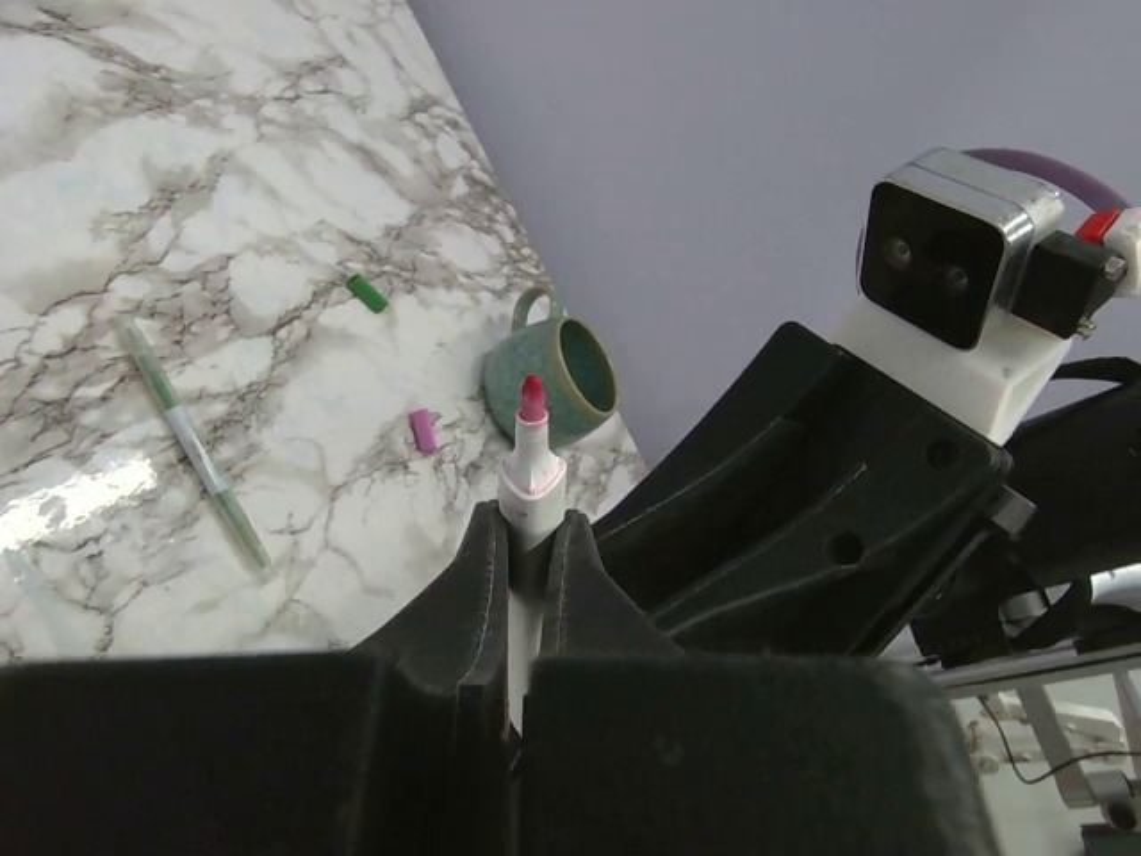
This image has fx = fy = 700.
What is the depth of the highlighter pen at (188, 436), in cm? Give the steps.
Physical size ≈ 14.6 cm
Endpoints: (121, 318), (264, 567)
Apparent size = √((264 - 121)² + (567 - 318)²) = 287 px
Distance from the camera = focal length × physical size / apparent size = 700 × 14.6 / 287 = 35.6 cm
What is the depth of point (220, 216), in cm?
42.9
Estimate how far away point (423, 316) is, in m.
0.565
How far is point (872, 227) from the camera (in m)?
0.194
